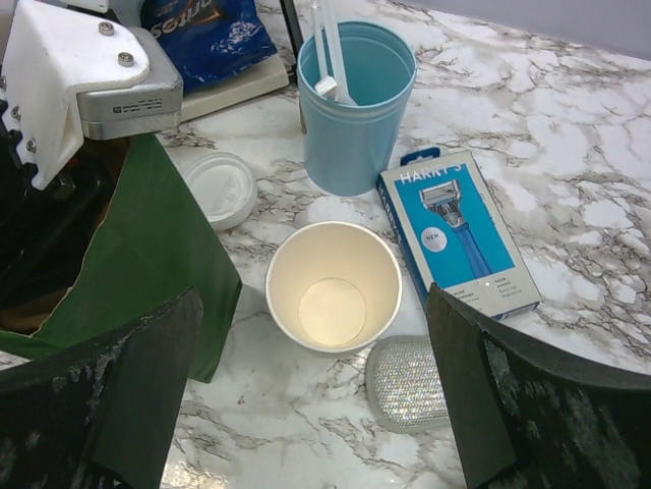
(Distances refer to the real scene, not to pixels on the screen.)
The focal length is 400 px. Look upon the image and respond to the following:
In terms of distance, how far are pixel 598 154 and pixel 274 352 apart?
0.476 meters

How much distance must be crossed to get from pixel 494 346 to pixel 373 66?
38.2 centimetres

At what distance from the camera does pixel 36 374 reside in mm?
76

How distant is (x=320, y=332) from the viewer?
0.350 meters

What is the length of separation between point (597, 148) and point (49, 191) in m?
0.592

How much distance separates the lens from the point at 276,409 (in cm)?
39.7

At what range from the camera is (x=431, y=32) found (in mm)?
582

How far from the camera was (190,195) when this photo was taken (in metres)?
0.250

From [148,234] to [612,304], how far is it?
478 millimetres

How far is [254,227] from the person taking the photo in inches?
18.33

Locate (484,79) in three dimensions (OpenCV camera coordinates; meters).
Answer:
(0.218, -0.232, 0.551)

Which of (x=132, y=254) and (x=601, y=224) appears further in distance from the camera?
(x=601, y=224)

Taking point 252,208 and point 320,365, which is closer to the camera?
point 320,365

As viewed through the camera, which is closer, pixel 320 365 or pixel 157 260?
pixel 157 260

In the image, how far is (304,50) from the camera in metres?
0.363

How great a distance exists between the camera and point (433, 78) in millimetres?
550

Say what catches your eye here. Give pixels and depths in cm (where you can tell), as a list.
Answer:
- razor box (458, 228): 43.9 cm
- lidless cups (334, 285): 36.5 cm
- blue cup (357, 92)

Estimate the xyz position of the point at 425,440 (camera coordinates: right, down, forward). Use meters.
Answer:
(0.095, 0.190, 0.389)
